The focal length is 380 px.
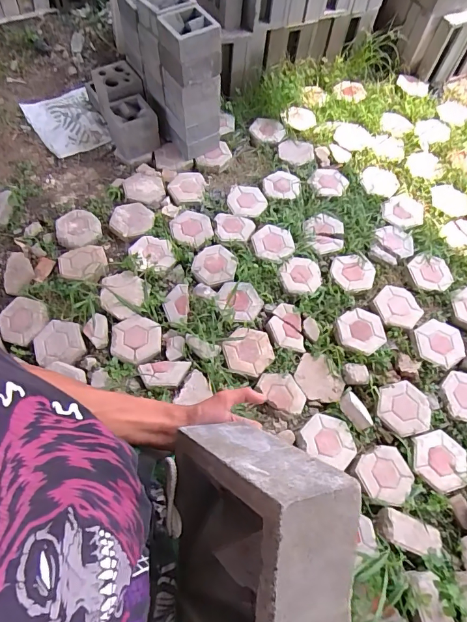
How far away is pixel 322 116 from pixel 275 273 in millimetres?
1038

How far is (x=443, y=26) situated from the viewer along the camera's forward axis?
7.015ft

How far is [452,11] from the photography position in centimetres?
210.1

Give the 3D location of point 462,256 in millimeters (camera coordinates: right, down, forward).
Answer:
(1055, -256, 1791)

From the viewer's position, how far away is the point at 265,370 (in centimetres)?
152.5

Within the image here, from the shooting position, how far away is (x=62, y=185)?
1.851 metres

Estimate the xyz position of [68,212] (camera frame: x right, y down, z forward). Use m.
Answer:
(-0.740, -0.444, 1.701)

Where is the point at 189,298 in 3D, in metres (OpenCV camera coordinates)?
(-0.187, -0.053, 1.636)

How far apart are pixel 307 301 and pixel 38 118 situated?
173.6 cm

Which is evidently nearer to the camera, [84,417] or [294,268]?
[84,417]

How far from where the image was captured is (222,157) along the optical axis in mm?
1965

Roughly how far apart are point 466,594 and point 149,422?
130.9 cm

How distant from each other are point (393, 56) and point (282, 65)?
2.260ft

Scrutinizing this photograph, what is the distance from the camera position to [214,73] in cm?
164.3

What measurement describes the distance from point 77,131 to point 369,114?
158.9 centimetres

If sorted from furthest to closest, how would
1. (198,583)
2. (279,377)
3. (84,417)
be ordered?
(279,377)
(198,583)
(84,417)

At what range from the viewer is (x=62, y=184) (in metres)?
1.858

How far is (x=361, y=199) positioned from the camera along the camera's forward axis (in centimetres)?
190.4

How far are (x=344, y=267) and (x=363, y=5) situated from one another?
5.081 ft

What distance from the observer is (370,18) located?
2.138 meters

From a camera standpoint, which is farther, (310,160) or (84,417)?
(310,160)

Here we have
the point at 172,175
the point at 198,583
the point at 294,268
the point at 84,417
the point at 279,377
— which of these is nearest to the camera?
the point at 84,417

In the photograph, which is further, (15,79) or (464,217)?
(15,79)
